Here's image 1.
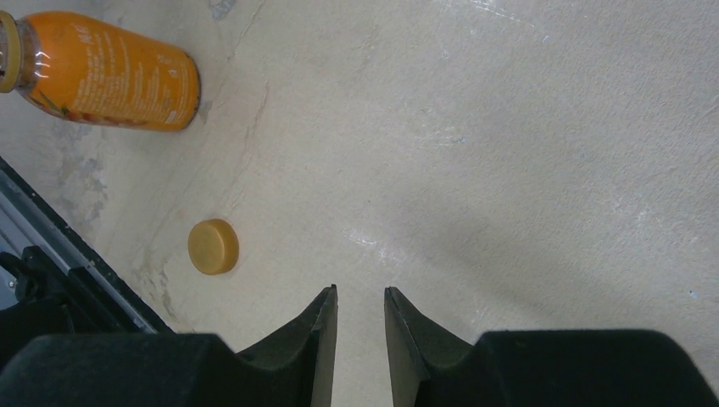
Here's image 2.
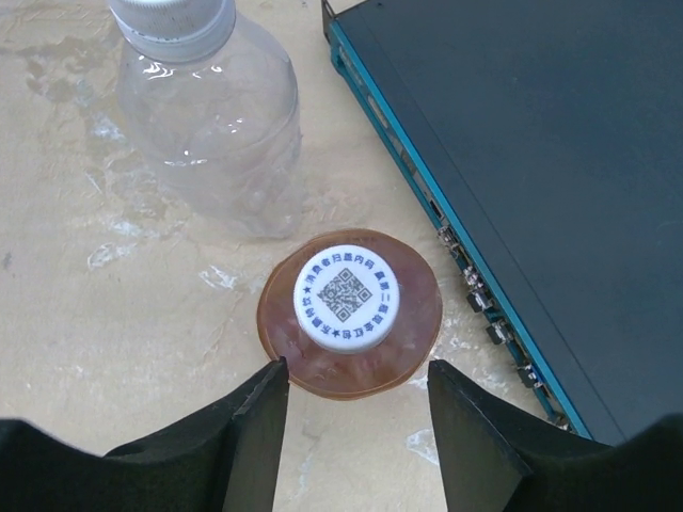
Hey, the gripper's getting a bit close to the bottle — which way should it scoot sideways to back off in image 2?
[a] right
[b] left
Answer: [a] right
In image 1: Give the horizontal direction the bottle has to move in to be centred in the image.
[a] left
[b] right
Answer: [b] right
